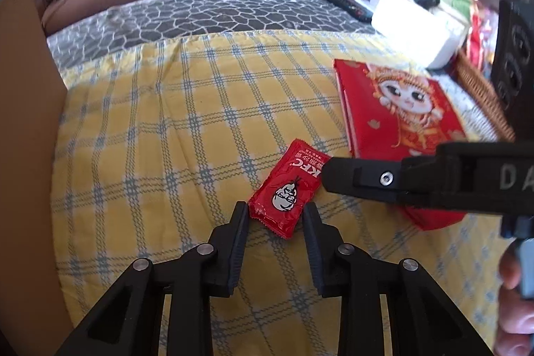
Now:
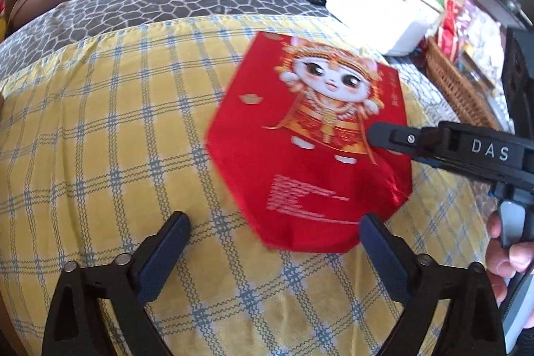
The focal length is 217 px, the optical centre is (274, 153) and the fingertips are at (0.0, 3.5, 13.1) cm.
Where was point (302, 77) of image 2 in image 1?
[391, 99]
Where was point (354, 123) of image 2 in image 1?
[433, 129]
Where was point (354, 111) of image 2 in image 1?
[430, 120]
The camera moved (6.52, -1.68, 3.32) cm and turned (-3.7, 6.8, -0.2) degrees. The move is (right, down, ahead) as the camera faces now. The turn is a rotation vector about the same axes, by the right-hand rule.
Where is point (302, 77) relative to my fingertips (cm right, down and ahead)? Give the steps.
Same point in image 1: (391, 99)
Lens distortion: too large to triangulate
Depth by eye: about 16.5 cm
Right of the camera: about 2.2 cm
Down from the camera: about -6.1 cm
Offset = (right, down, depth) - fingertips = (2.2, -6.1, 16.5) - (0.0, 3.5, 13.1) = (2.2, -9.6, 3.4) cm
Would closing now pinch that exact spot? no
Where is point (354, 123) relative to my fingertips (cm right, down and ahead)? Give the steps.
Same point in image 1: (433, 129)
Lens distortion: too large to triangulate
Depth by eye: about 15.4 cm
Right of the camera: about 6.0 cm
Down from the camera: about -2.2 cm
Offset = (right, down, depth) - fingertips = (6.0, -2.2, 15.4) - (0.0, 3.5, 13.1) = (6.0, -5.7, 2.3) cm
Would closing now pinch that exact spot? no
